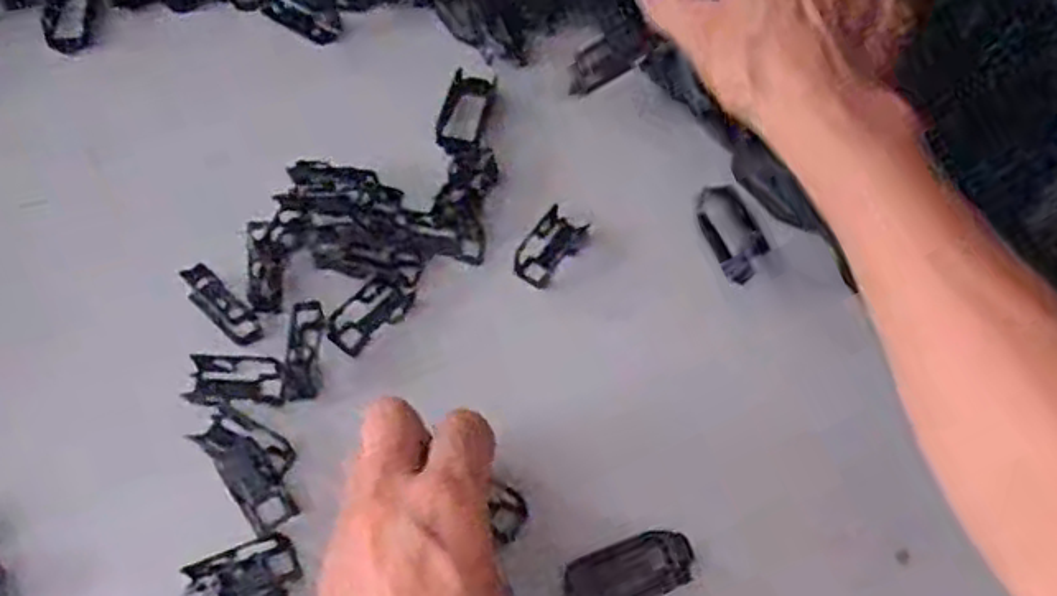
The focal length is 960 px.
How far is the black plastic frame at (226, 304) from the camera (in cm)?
40.9
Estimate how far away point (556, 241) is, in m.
0.441
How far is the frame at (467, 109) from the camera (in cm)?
47.9
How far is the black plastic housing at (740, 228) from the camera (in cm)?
43.3
